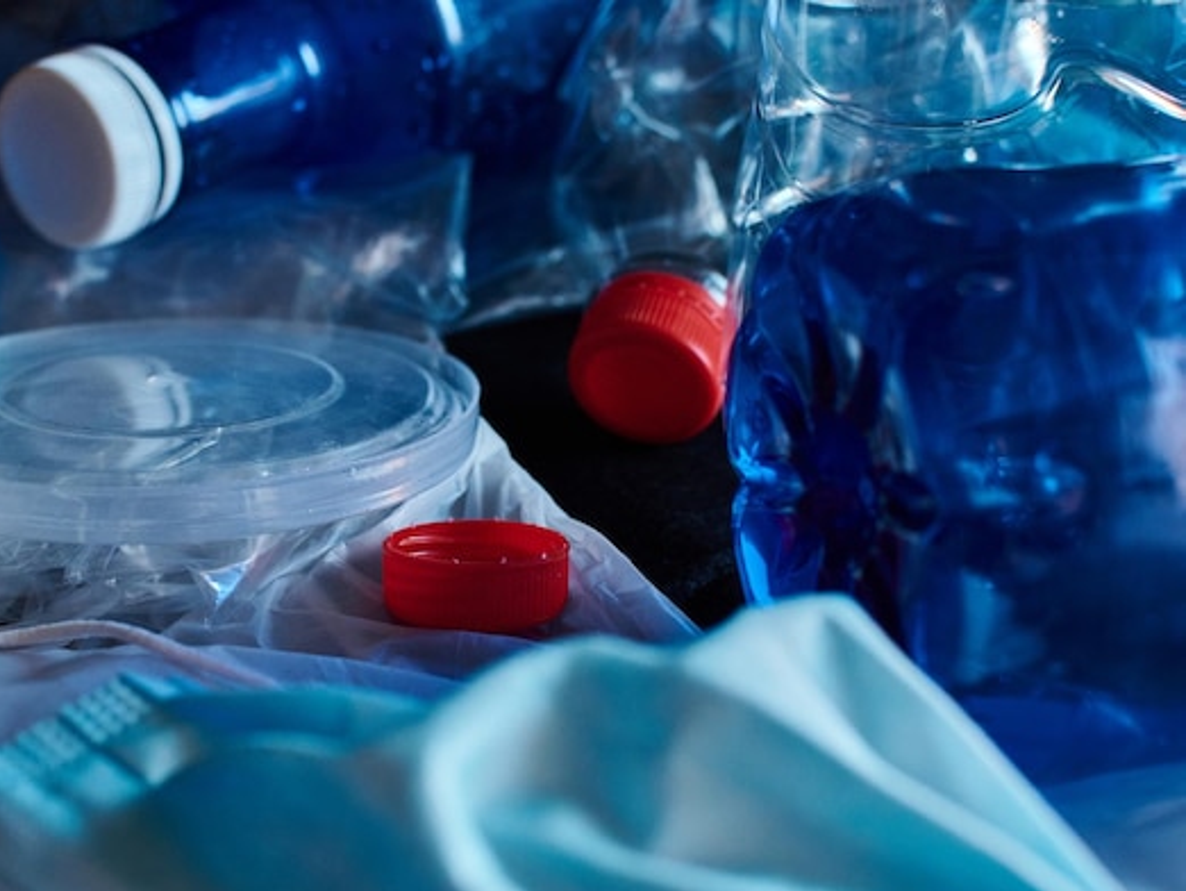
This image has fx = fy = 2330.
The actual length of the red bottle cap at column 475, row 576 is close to 1.1 inches.
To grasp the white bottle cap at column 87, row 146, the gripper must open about 1.5 inches.
